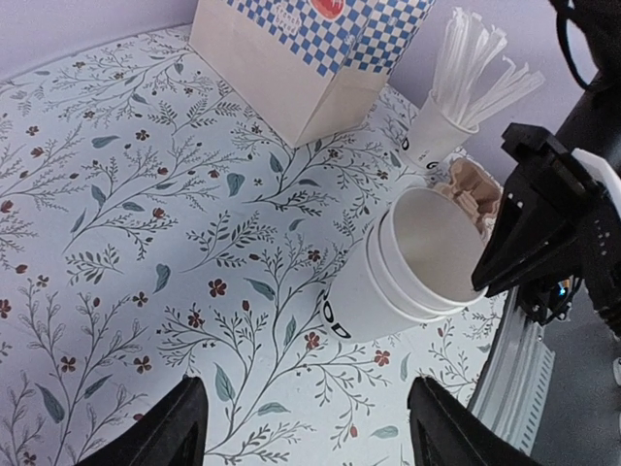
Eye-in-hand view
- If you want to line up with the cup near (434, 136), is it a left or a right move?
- Looks like right.
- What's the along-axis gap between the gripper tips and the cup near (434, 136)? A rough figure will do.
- Roughly 0.37 m ahead of the tips.
